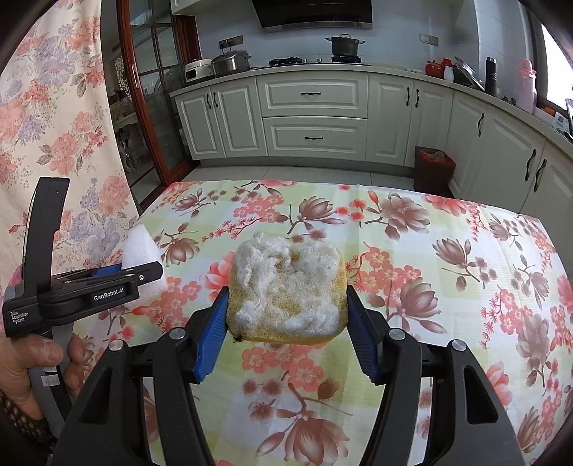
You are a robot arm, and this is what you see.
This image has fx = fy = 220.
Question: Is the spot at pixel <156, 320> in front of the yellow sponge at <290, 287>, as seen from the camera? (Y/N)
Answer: N

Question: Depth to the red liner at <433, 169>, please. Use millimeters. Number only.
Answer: 1074

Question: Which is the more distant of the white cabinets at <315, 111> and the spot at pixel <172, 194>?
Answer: white cabinets at <315, 111>

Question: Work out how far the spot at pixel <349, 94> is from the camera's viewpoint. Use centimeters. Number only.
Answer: 114.6

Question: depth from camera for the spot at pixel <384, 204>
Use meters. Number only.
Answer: 0.290

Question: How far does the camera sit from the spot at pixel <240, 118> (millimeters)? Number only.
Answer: 1448

